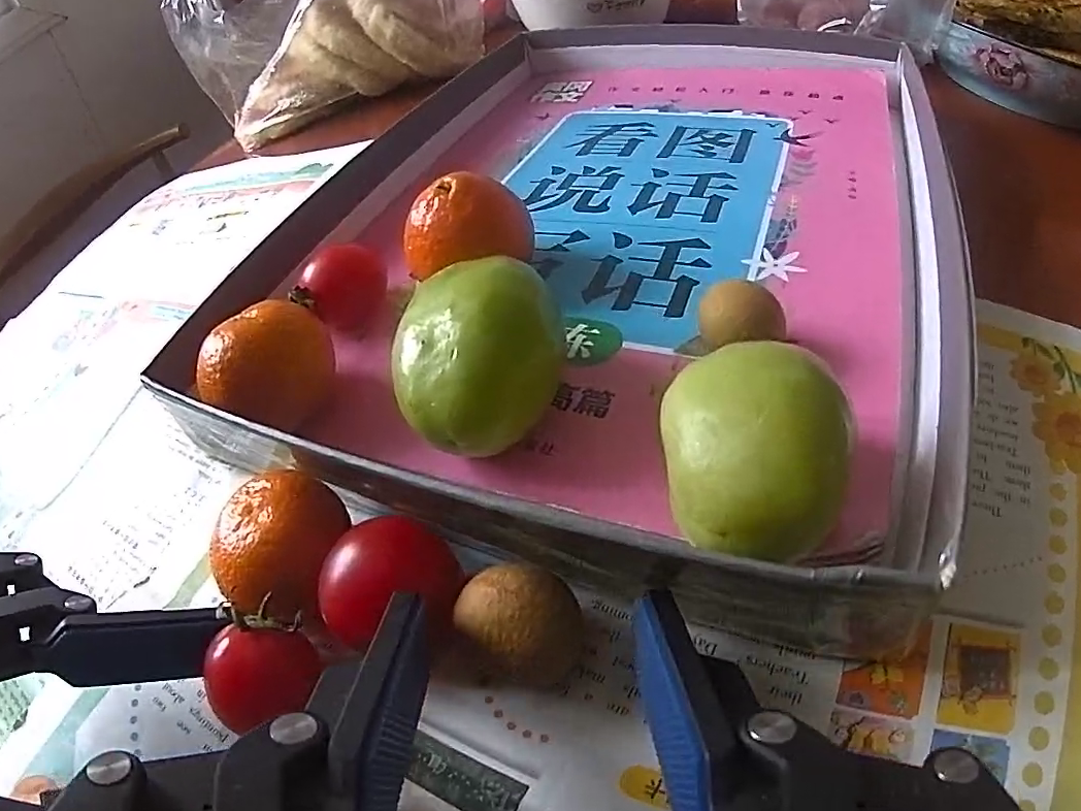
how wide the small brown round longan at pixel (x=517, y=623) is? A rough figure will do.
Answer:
about 0.03 metres
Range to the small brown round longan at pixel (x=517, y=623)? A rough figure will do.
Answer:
about 0.12 metres
